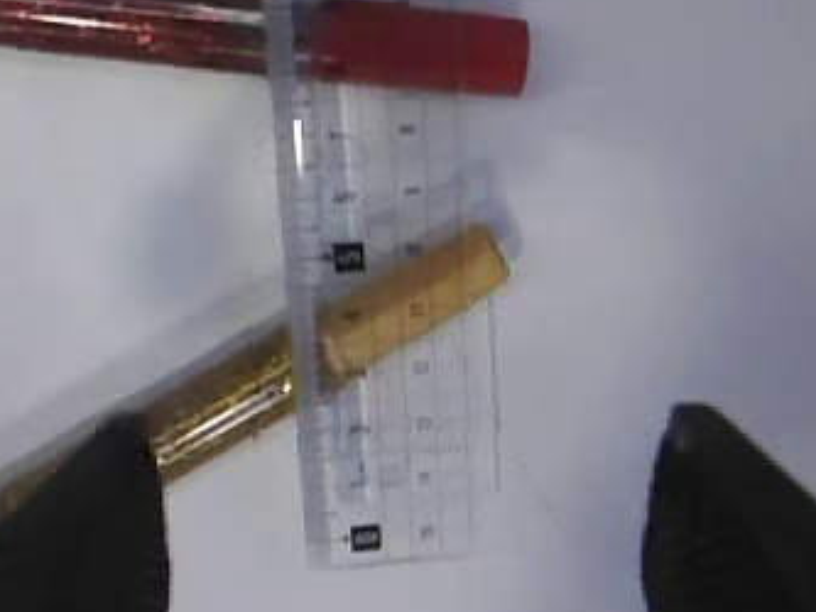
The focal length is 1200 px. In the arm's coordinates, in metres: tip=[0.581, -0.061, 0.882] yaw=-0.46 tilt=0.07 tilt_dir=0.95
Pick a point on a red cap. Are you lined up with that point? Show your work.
Red cap: pixel (373, 42)
Where the gripper would land: (388, 164)
Error right in the picture ~ -0.002 m
Error up in the picture ~ 0.022 m
Picture right, in the arm's axes = (cos(yaw), sin(yaw)) = (cos(-0.46), sin(-0.46)) = (0.896, -0.444)
Picture up, in the arm's axes = (-sin(yaw), cos(yaw)) = (0.444, 0.896)
Move = error right * picture right + error up * picture up = -0.002 * (0.896, -0.444) + 0.022 * (0.444, 0.896) = (0.008, 0.021) m
Target = tip + move = (0.581, -0.061) + (0.008, 0.021) = (0.589, -0.040) m
Length of the move = sqrt(0.008**2 + 0.021**2) = 0.022 m
Lined up (within 0.02 m)? 0.022 >= 0.02, so no
